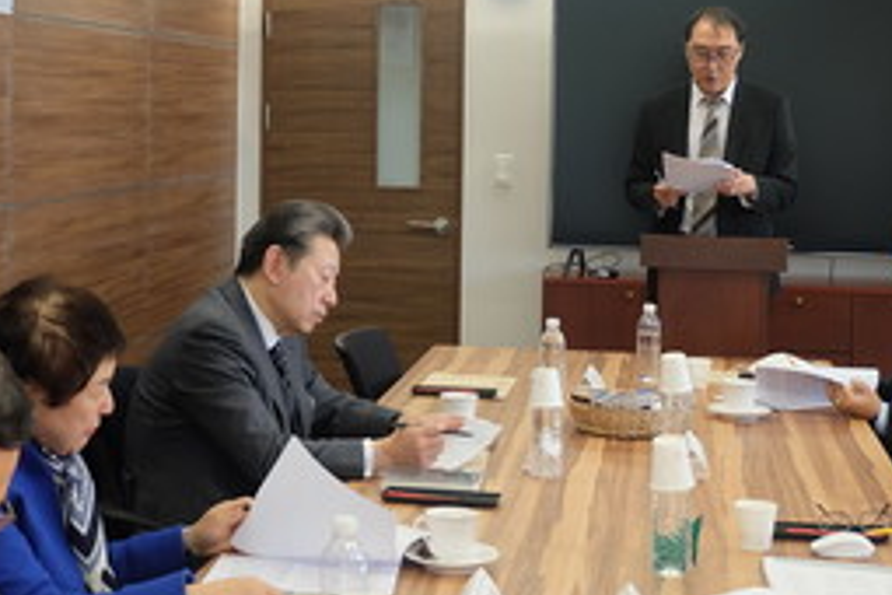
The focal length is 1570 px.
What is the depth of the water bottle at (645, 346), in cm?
428.0
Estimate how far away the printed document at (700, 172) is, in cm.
499.3
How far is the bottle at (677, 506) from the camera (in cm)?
251.7
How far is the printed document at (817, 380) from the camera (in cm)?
363.9
